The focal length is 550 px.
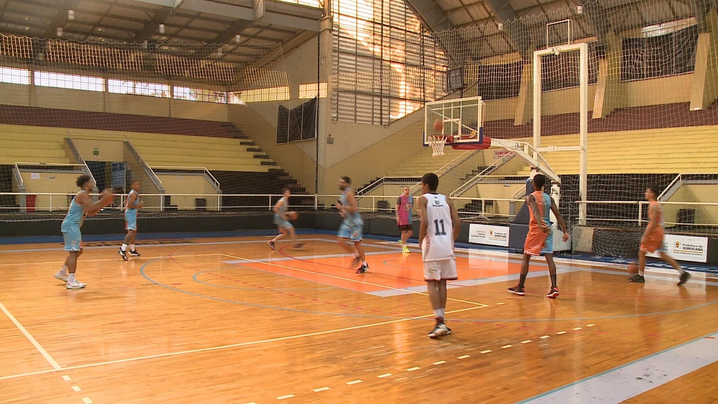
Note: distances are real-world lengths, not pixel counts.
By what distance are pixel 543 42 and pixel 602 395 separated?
2043cm

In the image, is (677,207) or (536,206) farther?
(677,207)

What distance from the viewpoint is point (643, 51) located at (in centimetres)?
2152

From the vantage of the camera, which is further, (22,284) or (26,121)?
(26,121)

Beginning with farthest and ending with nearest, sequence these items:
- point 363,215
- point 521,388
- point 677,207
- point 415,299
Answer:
point 363,215
point 677,207
point 415,299
point 521,388

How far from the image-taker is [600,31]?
2131 cm

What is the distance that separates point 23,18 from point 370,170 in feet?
48.9

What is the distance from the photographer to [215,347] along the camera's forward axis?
5441 millimetres

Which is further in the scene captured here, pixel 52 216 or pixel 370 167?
pixel 370 167

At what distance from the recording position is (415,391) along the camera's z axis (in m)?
4.25

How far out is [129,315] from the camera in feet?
22.3

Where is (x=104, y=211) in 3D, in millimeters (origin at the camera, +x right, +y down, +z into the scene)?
(-8345, 313, 18156)

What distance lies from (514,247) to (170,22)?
16022 millimetres

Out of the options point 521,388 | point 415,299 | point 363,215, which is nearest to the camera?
point 521,388

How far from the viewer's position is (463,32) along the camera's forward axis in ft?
79.9

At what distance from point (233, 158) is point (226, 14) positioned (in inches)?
267

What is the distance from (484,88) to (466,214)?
819cm

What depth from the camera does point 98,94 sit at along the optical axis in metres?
25.3

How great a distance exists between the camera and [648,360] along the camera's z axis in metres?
5.12

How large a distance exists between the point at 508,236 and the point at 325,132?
10238mm

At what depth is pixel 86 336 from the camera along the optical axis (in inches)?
225

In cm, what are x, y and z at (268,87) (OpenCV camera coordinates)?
(-410, -517, 2505)

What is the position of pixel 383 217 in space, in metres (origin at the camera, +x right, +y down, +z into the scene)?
(0.86, 0.55, 19.67)
